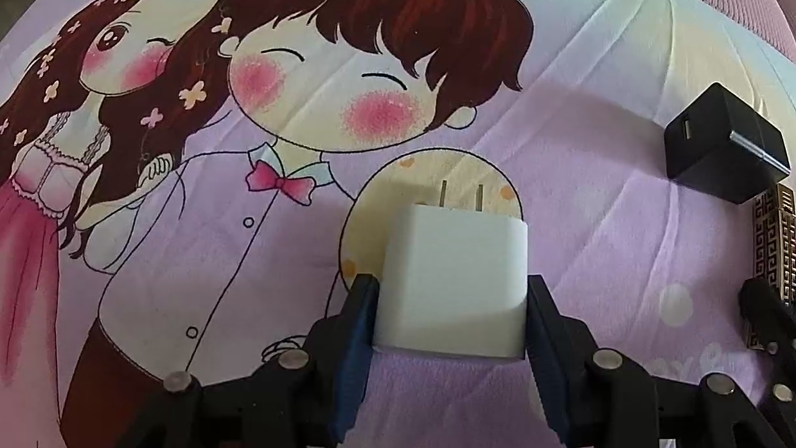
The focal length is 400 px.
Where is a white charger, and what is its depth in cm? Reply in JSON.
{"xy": [452, 287], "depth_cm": 10.3}
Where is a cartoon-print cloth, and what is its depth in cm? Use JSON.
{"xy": [241, 238], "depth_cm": 12.1}
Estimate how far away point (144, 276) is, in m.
0.107
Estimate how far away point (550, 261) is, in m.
0.133
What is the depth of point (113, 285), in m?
0.102
